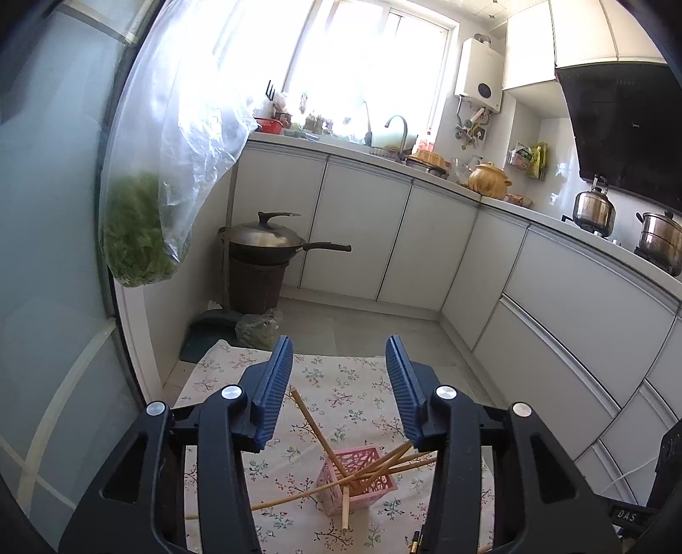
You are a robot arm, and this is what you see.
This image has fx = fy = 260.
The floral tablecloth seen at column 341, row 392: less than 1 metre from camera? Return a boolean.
true
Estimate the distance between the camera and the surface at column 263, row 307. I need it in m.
1.032
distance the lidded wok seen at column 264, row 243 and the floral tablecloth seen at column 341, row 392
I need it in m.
0.578
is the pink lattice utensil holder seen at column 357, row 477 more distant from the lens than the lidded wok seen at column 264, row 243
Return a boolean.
false
